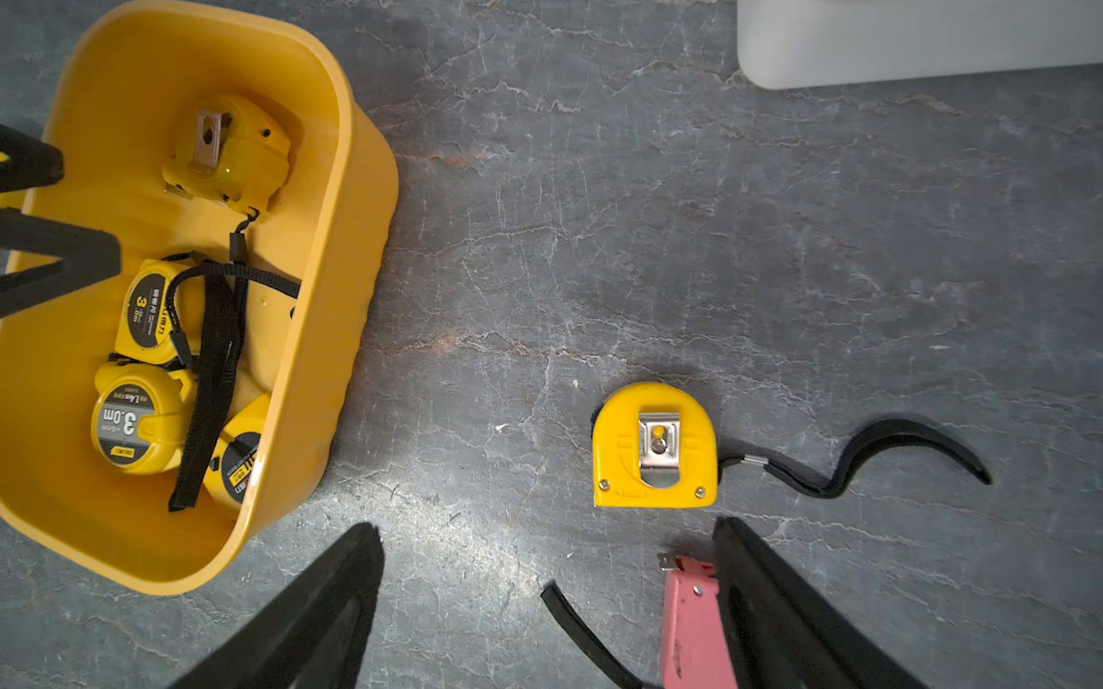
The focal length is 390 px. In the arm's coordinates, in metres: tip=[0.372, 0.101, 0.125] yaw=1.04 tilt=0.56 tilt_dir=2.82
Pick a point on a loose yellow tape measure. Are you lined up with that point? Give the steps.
Loose yellow tape measure: pixel (653, 446)
Going straight down, the gripper lands at: (573, 454)
Gap right in the picture: about 0.040 m
Gap up in the picture: about 0.009 m
Picture right, in the arm's axes = (cos(yaw), sin(yaw)) = (cos(1.04), sin(1.04)) = (0.506, 0.862)
Picture up, in the arm's axes = (-sin(yaw), cos(yaw)) = (-0.862, 0.506)
Move = gap right * picture right + gap up * picture up = 0.040 * (0.506, 0.862) + 0.009 * (-0.862, 0.506) = (0.012, 0.039) m
Target = tip + move = (0.372, 0.101) + (0.012, 0.039) = (0.384, 0.140) m
Length of the move = sqrt(0.012^2 + 0.039^2) = 0.041 m
Lined up (within 0.02 m)? 0.041 >= 0.02, so no
